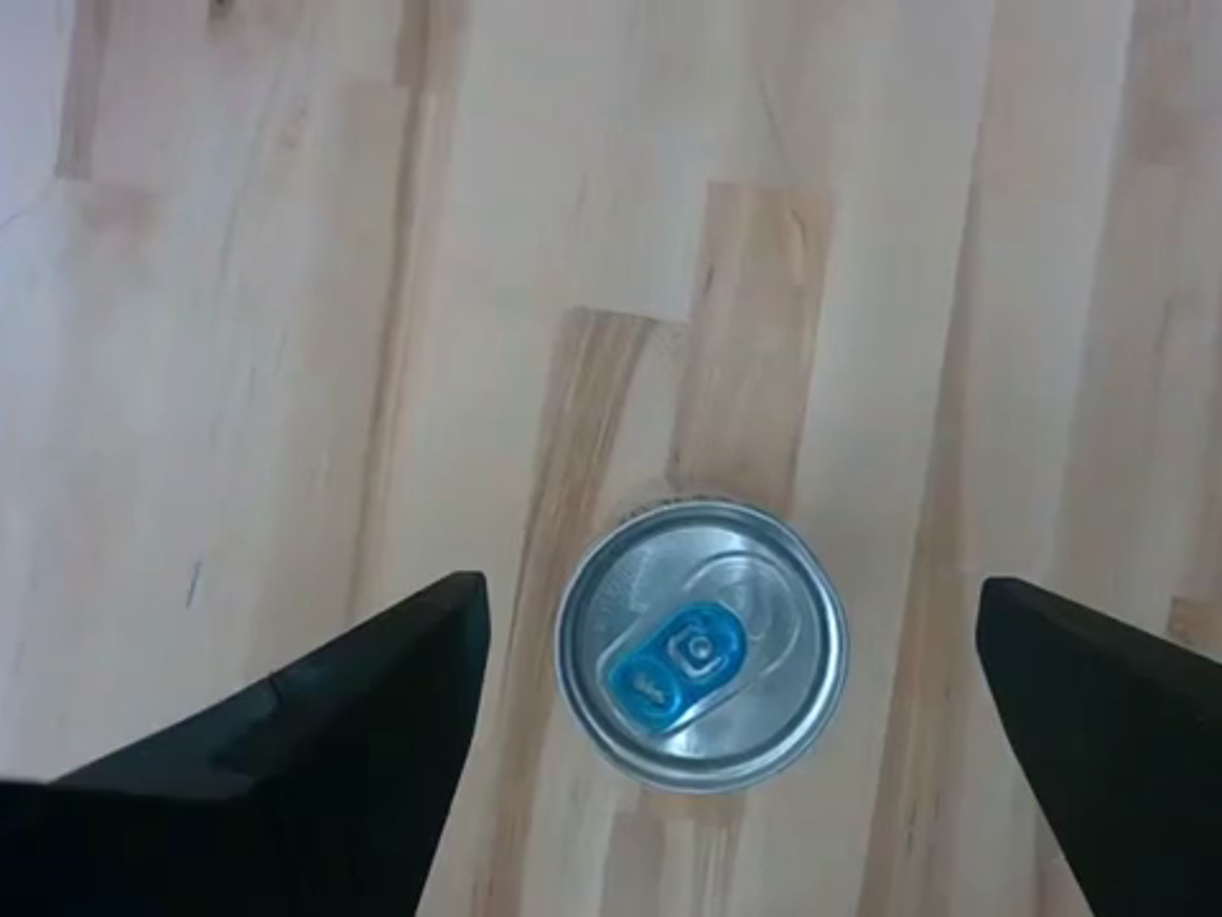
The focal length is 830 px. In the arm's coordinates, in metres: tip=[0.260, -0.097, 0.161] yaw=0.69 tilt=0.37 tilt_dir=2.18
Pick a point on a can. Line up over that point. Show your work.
Can: at (703, 640)
Going straight down, the gripper lands at: (714, 579)
Offset right in the picture ≈ -0.003 m
Offset up in the picture ≈ -0.011 m
Picture right, in the arm's axes = (cos(yaw), sin(yaw)) = (cos(0.69), sin(0.69)) = (0.771, 0.637)
Picture up, in the arm's axes = (-sin(yaw), cos(yaw)) = (-0.637, 0.771)
Move = offset right × picture right + offset up × picture up = -0.003 × (0.771, 0.637) + (-0.011) × (-0.637, 0.771) = (0.005, -0.010) m
Target = tip + move = (0.260, -0.097) + (0.005, -0.010) = (0.265, -0.107) m
Length of the move = √(0.005² + (-0.010)²) = 0.011 m
Lined up before moving (within 0.02 m)? 0.011 < 0.02, so yes
